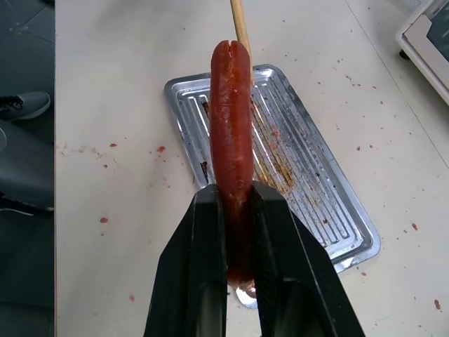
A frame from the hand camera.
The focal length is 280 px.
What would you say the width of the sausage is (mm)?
13 mm

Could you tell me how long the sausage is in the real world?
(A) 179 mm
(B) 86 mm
(B) 86 mm

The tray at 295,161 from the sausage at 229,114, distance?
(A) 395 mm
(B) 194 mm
(B) 194 mm

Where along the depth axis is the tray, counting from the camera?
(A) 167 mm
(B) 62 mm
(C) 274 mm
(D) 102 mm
(C) 274 mm

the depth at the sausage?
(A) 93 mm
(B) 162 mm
(A) 93 mm

